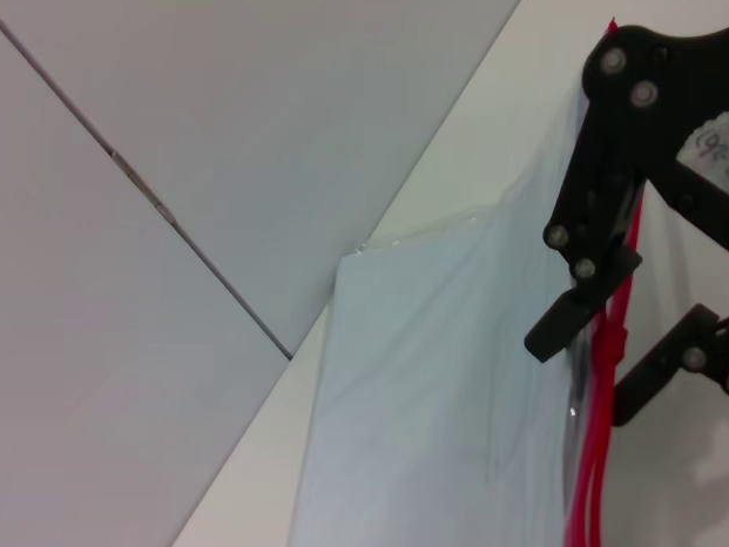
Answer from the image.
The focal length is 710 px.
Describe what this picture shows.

Black gripper fingers are near a pale, translucent plastic item with a red strip along it, lying on a cream surface next to grey panels.

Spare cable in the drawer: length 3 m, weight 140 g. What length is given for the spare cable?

3 m

Please compare pixel (123,40) and pixel (397,72) and say which is nearer to the camera.

pixel (123,40)

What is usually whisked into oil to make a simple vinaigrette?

Vinegar

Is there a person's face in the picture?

No, there isn't.

Pixel (216,414) and pixel (12,218): which of them is farther from the lens?

pixel (216,414)

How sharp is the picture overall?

It is a little soft and grainy, though the main shapes are clear.

